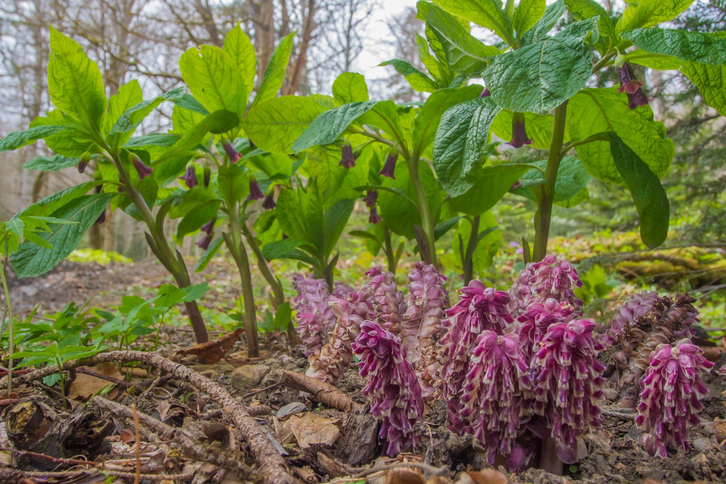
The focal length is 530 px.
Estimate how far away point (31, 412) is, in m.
0.330
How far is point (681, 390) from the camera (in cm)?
28.8
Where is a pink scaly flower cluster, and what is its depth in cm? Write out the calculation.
Position in the image: (465, 340)
Edges: (446, 426), (484, 286)
Size in the image = sqrt((484 - 446)**2 + (426 - 286)**2) = 145 px
Real size ~ 8.3 cm
Depth = focal length * real size / size in the image = 530 * 8.3 / 145 = 30.3 cm
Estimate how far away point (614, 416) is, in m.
0.380
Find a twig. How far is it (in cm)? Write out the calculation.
Position in the image: (183, 440)
Edges: (94, 397), (259, 480)
Size in the image = sqrt((259 - 94)**2 + (480 - 397)**2) = 185 px
Real size ~ 9.7 cm
Depth = focal length * real size / size in the image = 530 * 9.7 / 185 = 27.8 cm
